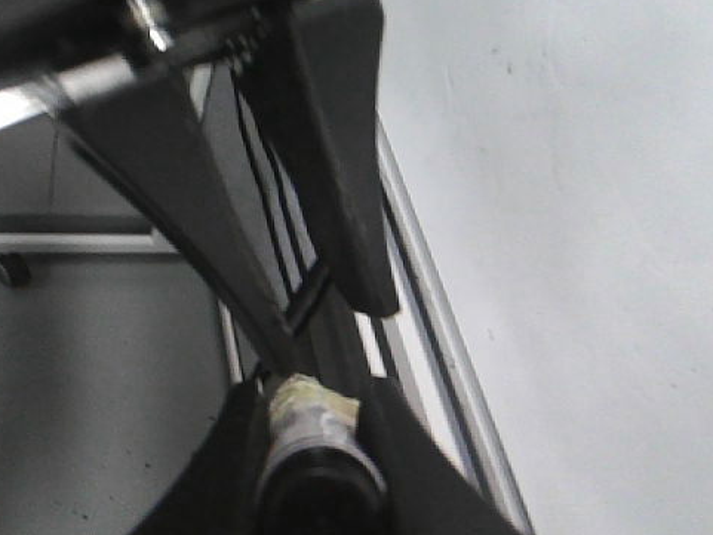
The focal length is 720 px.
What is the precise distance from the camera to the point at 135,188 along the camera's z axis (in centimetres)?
13.3

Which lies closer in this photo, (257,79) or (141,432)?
(257,79)

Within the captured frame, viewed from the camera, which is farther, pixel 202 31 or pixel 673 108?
pixel 673 108

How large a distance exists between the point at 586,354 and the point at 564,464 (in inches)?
2.15

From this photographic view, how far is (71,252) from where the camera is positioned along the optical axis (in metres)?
1.28

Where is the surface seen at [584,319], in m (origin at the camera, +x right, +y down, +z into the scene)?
(0.102, 0.023, 0.333)

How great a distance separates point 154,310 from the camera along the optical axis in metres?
1.30

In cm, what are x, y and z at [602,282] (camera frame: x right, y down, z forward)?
(10.6, 0.6, 32.2)

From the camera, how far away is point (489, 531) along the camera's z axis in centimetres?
7.4

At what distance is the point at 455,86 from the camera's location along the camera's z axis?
0.42m

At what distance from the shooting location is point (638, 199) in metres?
0.30

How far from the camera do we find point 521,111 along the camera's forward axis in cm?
36.9

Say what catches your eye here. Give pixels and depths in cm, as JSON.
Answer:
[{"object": "taped white marker pen", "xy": [314, 494], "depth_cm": 8.0}]

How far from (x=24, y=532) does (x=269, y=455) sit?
3.588ft

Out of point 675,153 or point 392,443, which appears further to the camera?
point 675,153

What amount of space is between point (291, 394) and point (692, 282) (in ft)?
0.71

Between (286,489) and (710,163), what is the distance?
9.65 inches

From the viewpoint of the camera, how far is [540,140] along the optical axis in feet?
1.17
